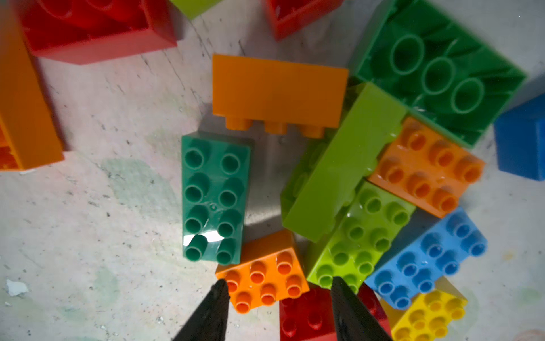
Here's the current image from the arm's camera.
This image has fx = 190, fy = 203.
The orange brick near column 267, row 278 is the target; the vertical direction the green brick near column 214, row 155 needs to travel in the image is down.
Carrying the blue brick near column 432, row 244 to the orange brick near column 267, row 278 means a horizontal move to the left in the frame.
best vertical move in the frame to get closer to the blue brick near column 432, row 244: up
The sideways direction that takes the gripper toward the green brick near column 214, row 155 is left.
